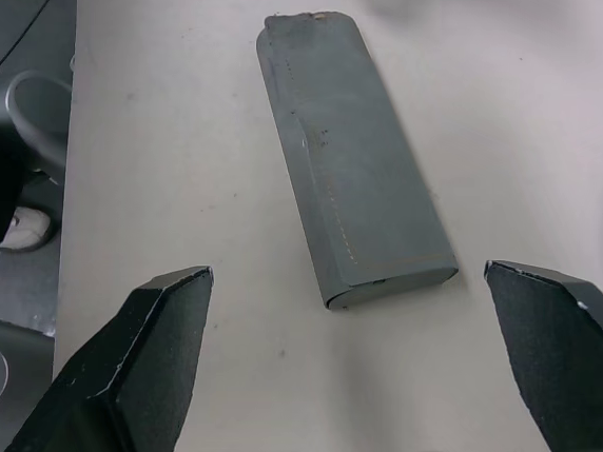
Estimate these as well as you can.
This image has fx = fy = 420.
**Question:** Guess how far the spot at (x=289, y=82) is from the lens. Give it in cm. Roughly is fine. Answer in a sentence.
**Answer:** In camera coordinates, the spot at (x=289, y=82) has a depth of 20 cm.

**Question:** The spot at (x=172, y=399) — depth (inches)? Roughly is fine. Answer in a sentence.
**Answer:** The camera is separated from the spot at (x=172, y=399) by 3 in.

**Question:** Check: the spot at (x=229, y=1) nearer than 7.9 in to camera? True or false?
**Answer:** False.

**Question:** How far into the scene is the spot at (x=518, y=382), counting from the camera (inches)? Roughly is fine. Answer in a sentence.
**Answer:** Measured from the camera, the spot at (x=518, y=382) is 3 in away.

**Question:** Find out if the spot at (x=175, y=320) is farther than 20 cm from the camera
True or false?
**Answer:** False.

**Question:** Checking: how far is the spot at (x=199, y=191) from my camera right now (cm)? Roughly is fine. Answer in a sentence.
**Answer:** The distance between the lens and the spot at (x=199, y=191) is 20 cm.

